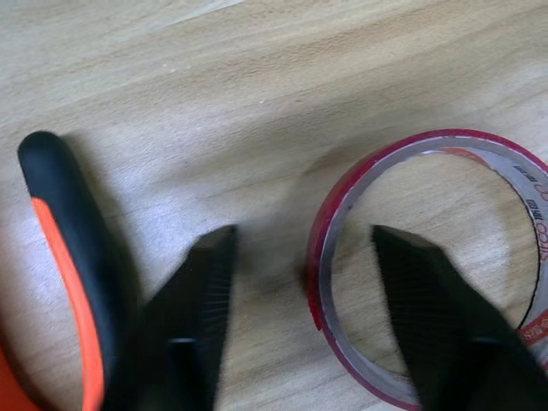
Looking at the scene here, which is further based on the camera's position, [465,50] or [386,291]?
[465,50]

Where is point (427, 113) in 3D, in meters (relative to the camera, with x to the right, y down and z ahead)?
(0.056, -0.033, 0.119)

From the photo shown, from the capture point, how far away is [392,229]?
4.04 inches

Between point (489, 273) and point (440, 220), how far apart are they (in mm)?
27

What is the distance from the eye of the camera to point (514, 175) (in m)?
0.114

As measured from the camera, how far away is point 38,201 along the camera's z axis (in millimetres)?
92

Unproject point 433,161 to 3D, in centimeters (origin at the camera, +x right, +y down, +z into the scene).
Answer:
(5.6, -1.6, 11.5)

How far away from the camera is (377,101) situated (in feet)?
0.387

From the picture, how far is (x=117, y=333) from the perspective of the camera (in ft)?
0.307

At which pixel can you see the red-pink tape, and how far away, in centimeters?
(342,215), 10.0 centimeters

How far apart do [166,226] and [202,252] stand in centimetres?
2.7

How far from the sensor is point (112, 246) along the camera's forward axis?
0.326 feet

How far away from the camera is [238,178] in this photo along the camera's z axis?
0.373 ft

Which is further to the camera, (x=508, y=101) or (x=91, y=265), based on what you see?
(x=508, y=101)

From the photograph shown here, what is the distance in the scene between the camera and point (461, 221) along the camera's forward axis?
4.62 inches

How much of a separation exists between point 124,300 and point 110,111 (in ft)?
0.196

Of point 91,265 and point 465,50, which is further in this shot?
point 465,50

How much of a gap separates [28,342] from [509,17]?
19.9 centimetres
